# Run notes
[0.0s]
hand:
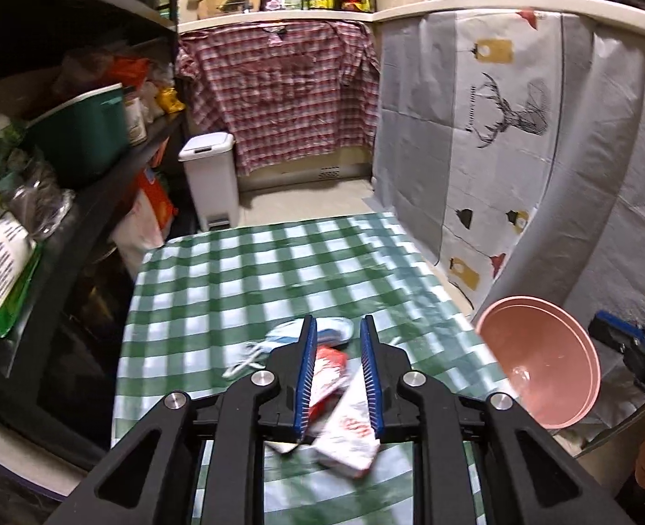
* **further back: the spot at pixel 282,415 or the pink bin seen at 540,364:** The pink bin seen at 540,364.
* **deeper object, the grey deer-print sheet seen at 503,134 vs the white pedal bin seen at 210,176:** The white pedal bin.
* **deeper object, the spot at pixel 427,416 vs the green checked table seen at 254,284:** The green checked table seen at 254,284.
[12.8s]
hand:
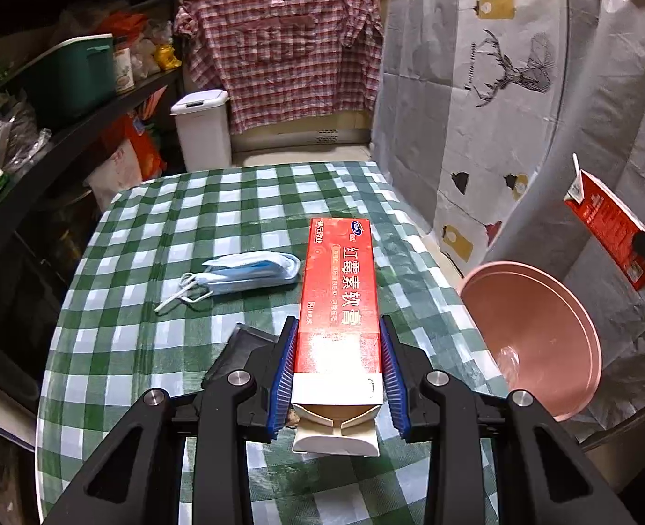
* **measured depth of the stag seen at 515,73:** 37.4 centimetres.
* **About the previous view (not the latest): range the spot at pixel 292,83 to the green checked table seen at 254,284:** 94.9 centimetres.
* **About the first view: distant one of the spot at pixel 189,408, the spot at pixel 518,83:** The spot at pixel 518,83.
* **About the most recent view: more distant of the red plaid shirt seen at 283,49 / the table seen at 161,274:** The red plaid shirt.
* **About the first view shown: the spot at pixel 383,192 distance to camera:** 119.3 centimetres.
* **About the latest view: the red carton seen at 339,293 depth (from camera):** 12.6 centimetres.
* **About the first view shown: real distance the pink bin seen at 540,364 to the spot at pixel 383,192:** 93.6 centimetres.
